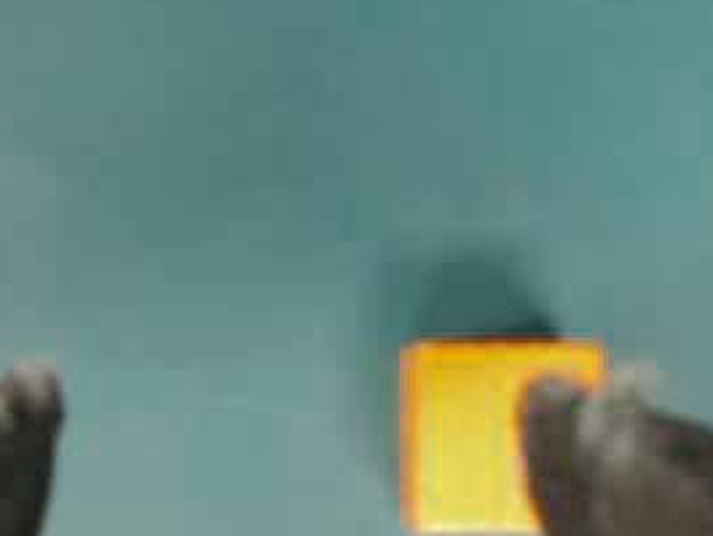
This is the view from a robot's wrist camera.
Depth-wise, of the spot at pixel (x=293, y=365) and the spot at pixel (x=636, y=502), the nearer is the spot at pixel (x=636, y=502).
Depth-wise, of the spot at pixel (x=620, y=422) and the spot at pixel (x=170, y=473), the nearer is the spot at pixel (x=620, y=422).
The spot at pixel (x=430, y=20) appears at a camera distance of 25.4 cm.
The scene depth at the spot at pixel (x=416, y=336) is 25.2 cm.
